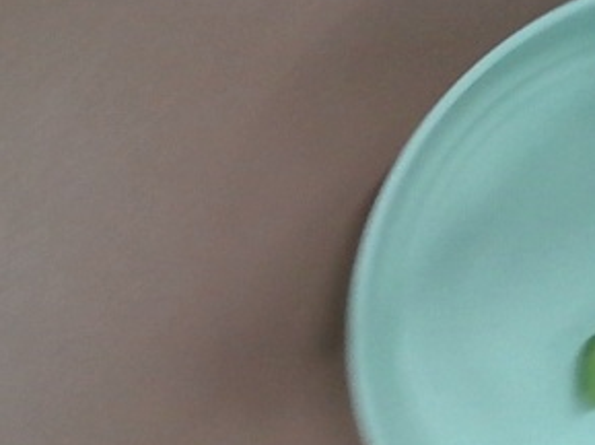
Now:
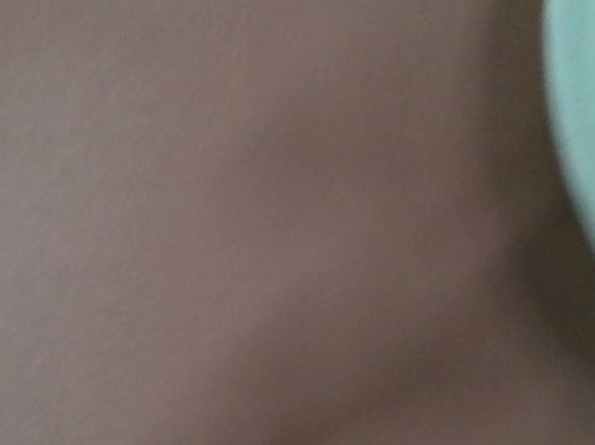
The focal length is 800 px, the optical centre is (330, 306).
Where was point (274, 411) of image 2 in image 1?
out of view
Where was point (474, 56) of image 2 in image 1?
[318, 349]
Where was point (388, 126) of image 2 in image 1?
[256, 402]
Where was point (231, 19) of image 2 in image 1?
[132, 333]
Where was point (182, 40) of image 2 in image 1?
[96, 349]
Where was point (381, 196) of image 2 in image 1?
out of view
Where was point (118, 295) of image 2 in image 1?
out of view
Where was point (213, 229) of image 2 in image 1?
out of view
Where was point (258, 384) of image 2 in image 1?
out of view
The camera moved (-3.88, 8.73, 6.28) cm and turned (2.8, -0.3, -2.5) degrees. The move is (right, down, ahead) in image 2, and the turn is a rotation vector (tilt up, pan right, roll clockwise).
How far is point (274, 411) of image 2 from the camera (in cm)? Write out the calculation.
In image 1: out of view, so can't triangulate
Estimated depth ≈ 21.0 cm
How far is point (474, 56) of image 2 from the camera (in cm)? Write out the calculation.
In image 1: (318, 349)
Lens distortion: small
With the camera's turn undone = (318, 349) rotated by (-2.8, 0.3, 2.5) degrees = (319, 388)
Disparity in y = 388 − 56 = 332 px
Pixels from centre = 388 − 306 = 82 px
Depth = (focal length × move down − pixels from centre × move ahead) / disparity = (800 × 8.73 − 82 × 6.28) / 332 = (6984 − 514.96) / 332 = 6469.04 / 332 = 19.5 cm
